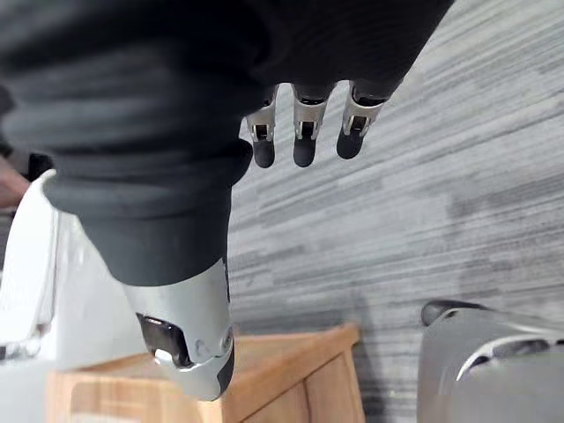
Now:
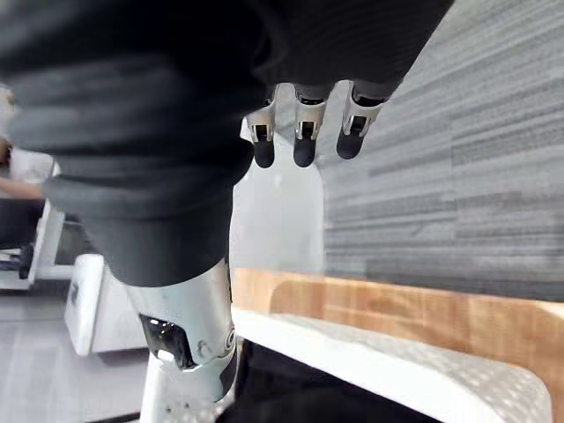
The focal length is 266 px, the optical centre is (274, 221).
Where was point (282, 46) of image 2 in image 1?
on the gripper
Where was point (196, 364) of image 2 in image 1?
on the gripper
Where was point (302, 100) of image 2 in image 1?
on the gripper
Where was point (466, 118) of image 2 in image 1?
[269, 192]
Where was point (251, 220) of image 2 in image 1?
[91, 298]
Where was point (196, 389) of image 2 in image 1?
on the gripper
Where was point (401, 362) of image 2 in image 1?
out of view
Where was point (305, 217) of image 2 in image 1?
hidden
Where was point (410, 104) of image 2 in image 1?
hidden
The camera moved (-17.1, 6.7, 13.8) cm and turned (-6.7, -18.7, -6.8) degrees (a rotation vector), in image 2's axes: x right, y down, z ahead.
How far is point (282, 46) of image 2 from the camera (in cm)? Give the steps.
Same point in image 1: it moves with the camera, so can't triangulate
Depth by eye ≈ 5.4 cm
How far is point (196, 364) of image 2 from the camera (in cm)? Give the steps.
Same point in image 1: it moves with the camera, so can't triangulate
Depth by eye ≈ 7.1 cm
